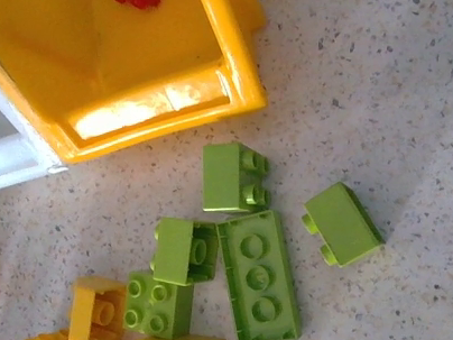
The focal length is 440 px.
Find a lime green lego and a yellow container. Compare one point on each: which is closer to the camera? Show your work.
Lime green lego: at (336, 217), depth ≈ 18.5 cm
Yellow container: at (105, 76), depth ≈ 26.9 cm
Depths: 18.5 < 26.9
Closer to the camera: lime green lego
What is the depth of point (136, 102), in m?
0.213
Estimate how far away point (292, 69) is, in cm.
22.8
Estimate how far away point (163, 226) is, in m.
0.218
